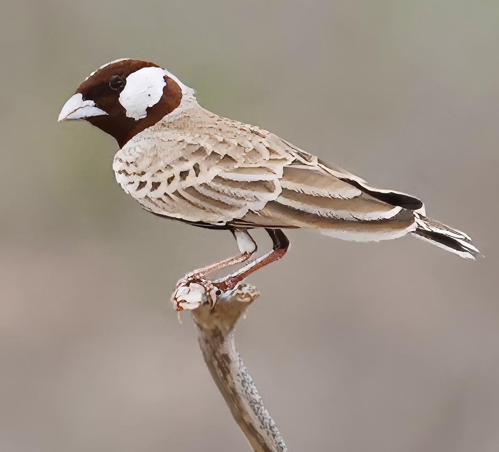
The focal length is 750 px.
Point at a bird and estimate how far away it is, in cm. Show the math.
Location: (235, 175)
Edge pixels: (67, 103), (471, 259)
Span in the image = √((471 − 67)² + (259 − 103)²) = 433 px
Physical span ≈ 11.7 cm
Distance from the camera = focal length × physical span / span in the image = 750 × 11.7 / 433 = 20.3 cm
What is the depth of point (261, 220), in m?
0.199
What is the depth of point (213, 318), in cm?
21.5
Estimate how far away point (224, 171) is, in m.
0.199
